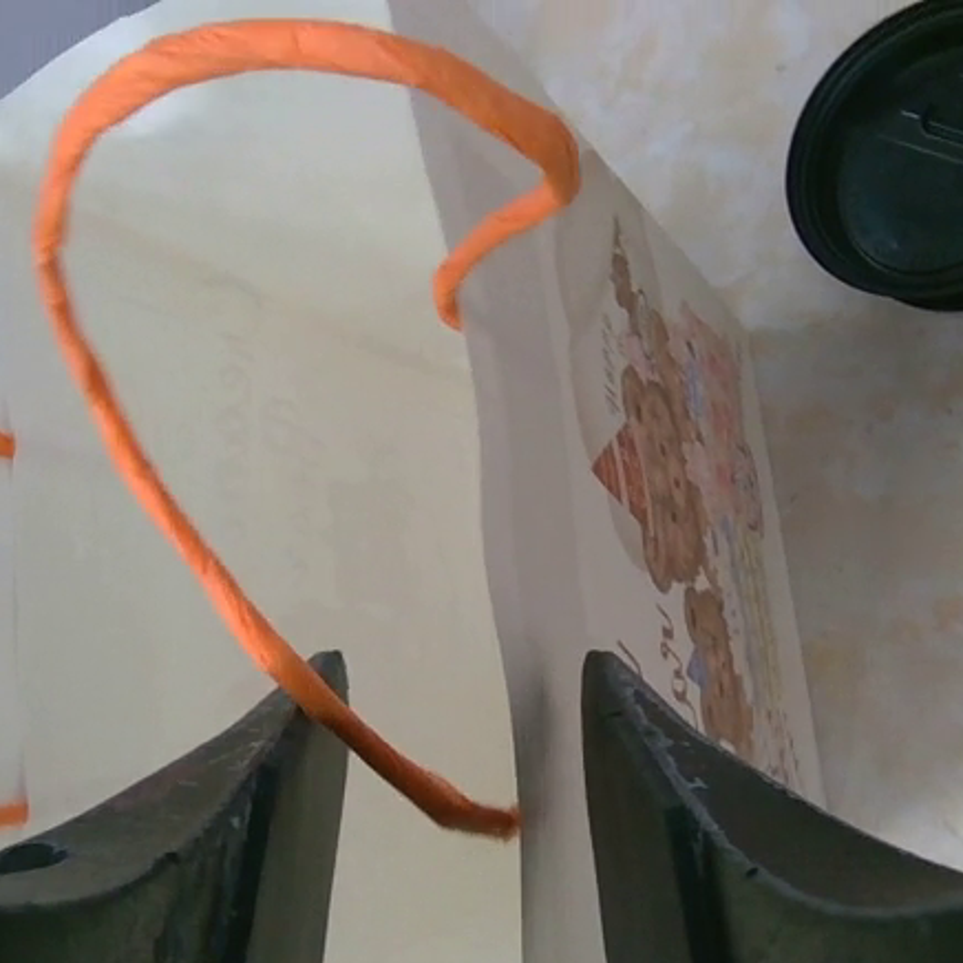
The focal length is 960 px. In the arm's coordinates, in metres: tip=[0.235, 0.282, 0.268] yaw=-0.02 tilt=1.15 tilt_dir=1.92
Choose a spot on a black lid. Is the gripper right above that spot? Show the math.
Black lid: pixel (961, 131)
Where the gripper would land: (903, 676)
Error right in the picture ≈ 0.044 m
Error up in the picture ≈ 0.169 m
Picture right, in the arm's axes = (cos(yaw), sin(yaw)) = (cos(-0.02), sin(-0.02)) = (1.000, -0.020)
Picture up, in the arm's axes = (-sin(yaw), cos(yaw)) = (0.020, 1.000)
Move = error right * picture right + error up * picture up = 0.044 * (1.000, -0.020) + 0.169 * (0.020, 1.000) = (0.047, 0.168) m
New position = tip + move = (0.235, 0.282) + (0.047, 0.168) = (0.282, 0.450) m
Length of the move = sqrt(0.047^2 + 0.168^2) = 0.174 m
Lined up (within 0.02 m)? 0.174 >= 0.02, so no
